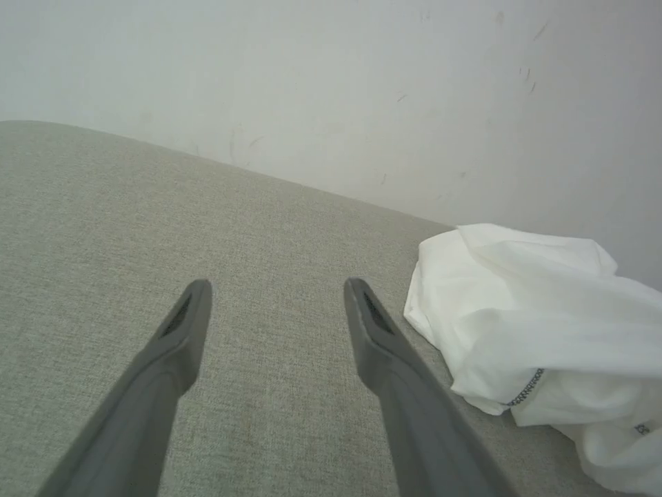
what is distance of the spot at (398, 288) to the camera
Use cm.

I'd say 28.7 centimeters.

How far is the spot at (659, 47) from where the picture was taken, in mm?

Roughly 492 millimeters.

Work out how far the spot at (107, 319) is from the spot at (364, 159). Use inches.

Roughly 18.4 inches in a straight line.

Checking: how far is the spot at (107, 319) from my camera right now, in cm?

About 17.6 centimeters from the camera.

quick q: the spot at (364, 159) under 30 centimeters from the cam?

nope

